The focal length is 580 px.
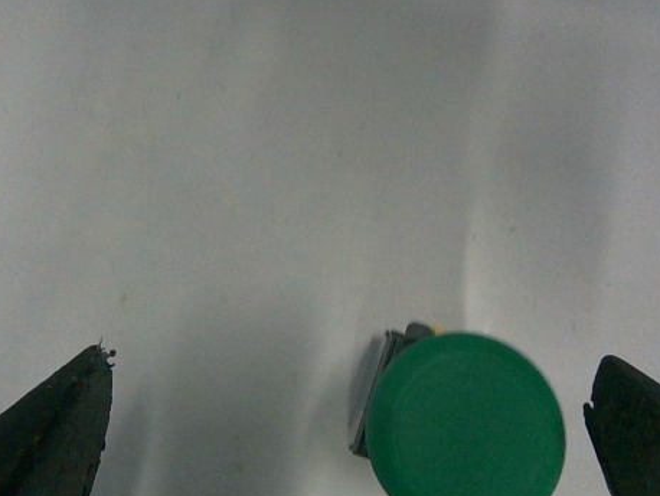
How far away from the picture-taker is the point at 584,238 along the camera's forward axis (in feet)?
0.666

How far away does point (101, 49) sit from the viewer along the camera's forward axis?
208 millimetres

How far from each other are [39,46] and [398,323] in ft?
0.544

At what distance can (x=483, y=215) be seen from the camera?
202 mm

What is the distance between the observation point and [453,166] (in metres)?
0.205

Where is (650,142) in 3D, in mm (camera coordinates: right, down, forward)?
(115, -38, 213)

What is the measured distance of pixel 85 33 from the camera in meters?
0.209

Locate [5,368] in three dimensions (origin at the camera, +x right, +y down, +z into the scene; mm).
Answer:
(-107, 40, 183)

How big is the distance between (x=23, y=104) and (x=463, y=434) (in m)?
0.187

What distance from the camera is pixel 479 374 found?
112mm

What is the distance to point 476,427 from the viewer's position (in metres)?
0.109

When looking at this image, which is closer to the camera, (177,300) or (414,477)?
(414,477)

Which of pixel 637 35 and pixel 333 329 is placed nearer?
pixel 333 329

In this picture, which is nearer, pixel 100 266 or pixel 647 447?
pixel 647 447

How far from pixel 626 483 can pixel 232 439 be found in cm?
12.1

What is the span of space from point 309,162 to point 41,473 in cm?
14.4

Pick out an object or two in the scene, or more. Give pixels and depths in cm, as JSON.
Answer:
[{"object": "green button", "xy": [466, 434], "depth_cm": 10.9}, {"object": "white tabletop", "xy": [183, 97], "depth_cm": 20.5}]

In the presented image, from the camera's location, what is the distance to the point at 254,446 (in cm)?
18.2
